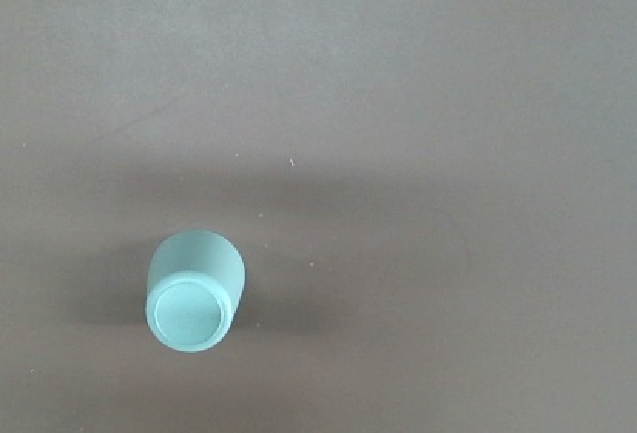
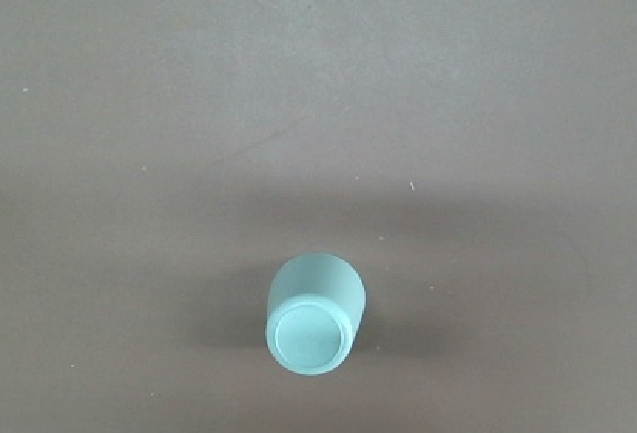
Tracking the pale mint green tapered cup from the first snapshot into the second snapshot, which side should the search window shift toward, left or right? Right
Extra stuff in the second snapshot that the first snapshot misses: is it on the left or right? Left
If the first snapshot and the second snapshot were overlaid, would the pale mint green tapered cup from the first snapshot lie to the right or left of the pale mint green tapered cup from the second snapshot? Left
